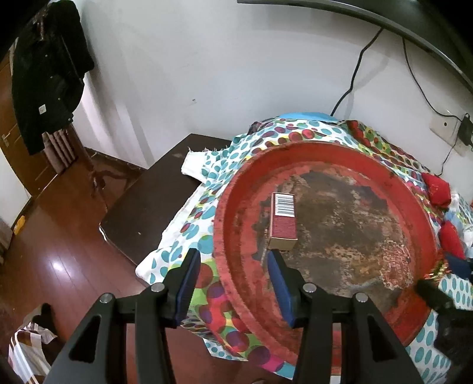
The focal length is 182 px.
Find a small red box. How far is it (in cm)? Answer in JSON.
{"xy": [283, 220], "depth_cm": 18.8}
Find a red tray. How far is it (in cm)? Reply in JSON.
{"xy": [233, 207], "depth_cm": 22.2}
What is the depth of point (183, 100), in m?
0.575
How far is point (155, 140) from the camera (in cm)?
83.9
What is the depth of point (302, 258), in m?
0.189
